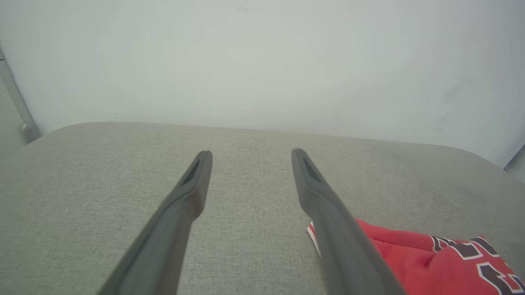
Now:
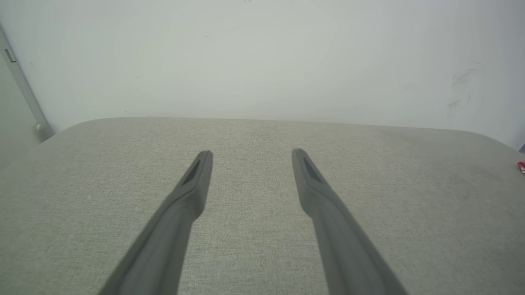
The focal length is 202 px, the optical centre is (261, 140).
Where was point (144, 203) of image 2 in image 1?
[123, 218]
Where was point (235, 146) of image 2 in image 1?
[221, 159]
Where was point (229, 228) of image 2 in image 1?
[207, 248]
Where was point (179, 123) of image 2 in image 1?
[167, 131]
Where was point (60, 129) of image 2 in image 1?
[47, 131]
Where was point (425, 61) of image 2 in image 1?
[416, 76]
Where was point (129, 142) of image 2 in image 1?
[113, 151]
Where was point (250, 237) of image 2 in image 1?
[228, 258]
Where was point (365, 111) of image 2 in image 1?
[356, 123]
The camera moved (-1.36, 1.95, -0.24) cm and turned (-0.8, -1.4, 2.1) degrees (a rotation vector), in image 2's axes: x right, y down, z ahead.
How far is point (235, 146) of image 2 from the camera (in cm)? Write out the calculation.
Same point in image 1: (221, 159)
Lens distortion: small
With the camera's turn undone = (221, 159) rotated by (0.8, 1.4, -2.1) degrees = (227, 157)
Parallax in y = 157 - 146 = 11 px
Pixels from centre = 157 - 140 = 17 px
Depth = (focal length * move down - pixels from centre * move ahead) / parallax = (202 * 1.95 - 17 * (-0.24)) / 11 = (393.9 - (-4.08)) / 11 = 397.98 / 11 = 36.2 cm
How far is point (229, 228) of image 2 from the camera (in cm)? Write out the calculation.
Same point in image 1: (207, 248)
Lens distortion: small
With the camera's turn undone = (207, 248) rotated by (0.8, 1.4, -2.1) degrees = (217, 246)
Parallax in y = 246 - 228 = 18 px
Pixels from centre = 246 - 140 = 106 px
Depth = (focal length * move down - pixels from centre * move ahead) / parallax = (202 * 1.95 - 106 * (-0.24)) / 18 = (393.9 - (-25.44)) / 18 = 419.34 / 18 = 23.3 cm
